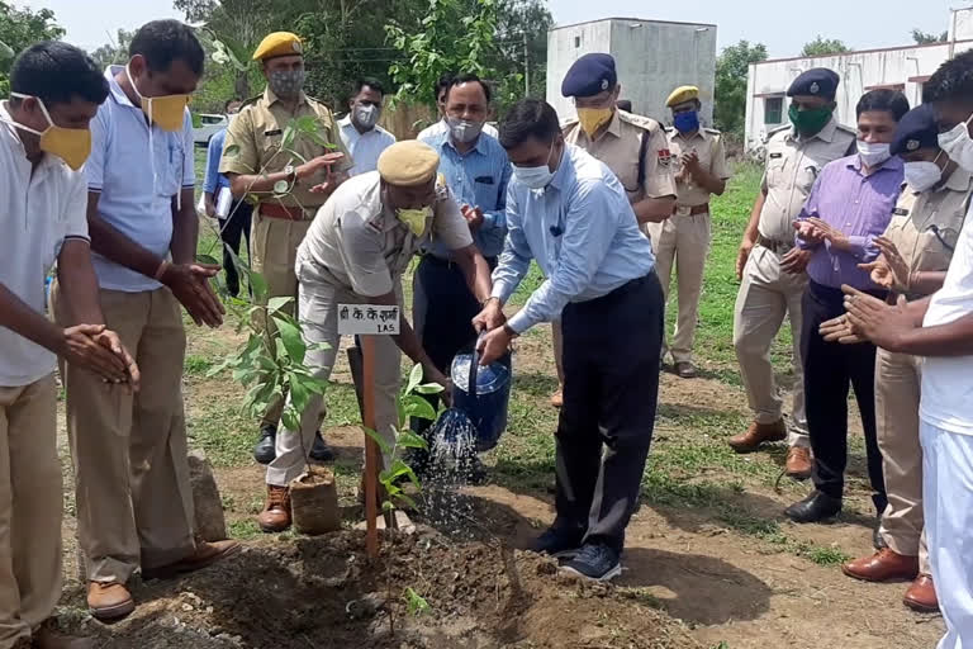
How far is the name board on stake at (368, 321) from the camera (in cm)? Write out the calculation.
Endpoints: (337, 319), (400, 319)
Actual size: about 25.1 cm
Size in the image = 400 - 337 = 63 px
Focal length: about 910 px
Distance from the camera = focal length * actual size / size in the image = 910 * 25.1 / 63 = 362.6 cm
